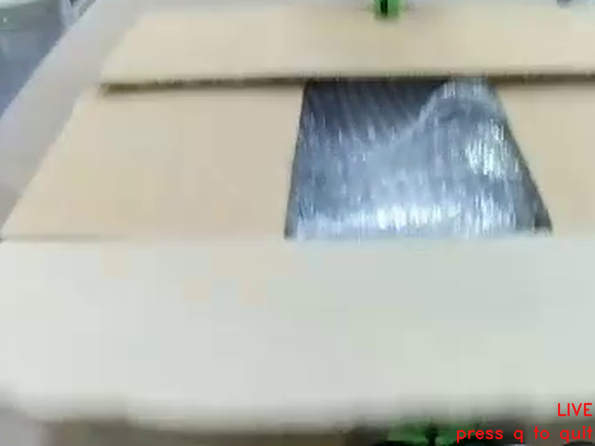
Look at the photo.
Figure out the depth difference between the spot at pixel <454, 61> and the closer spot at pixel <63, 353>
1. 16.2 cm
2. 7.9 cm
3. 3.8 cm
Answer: 1.
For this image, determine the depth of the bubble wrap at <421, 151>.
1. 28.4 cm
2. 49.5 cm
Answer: 1.
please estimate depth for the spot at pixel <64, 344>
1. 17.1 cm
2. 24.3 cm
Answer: 1.
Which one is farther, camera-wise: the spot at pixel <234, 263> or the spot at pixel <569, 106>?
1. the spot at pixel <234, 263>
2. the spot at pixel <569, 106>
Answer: 2.
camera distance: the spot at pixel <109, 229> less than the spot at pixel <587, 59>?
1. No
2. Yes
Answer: 2.
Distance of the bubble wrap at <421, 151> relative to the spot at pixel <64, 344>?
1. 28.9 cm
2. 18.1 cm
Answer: 2.
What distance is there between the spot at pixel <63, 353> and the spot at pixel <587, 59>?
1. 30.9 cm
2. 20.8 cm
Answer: 1.
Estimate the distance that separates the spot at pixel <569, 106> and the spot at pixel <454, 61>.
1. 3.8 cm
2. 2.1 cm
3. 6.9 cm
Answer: 3.
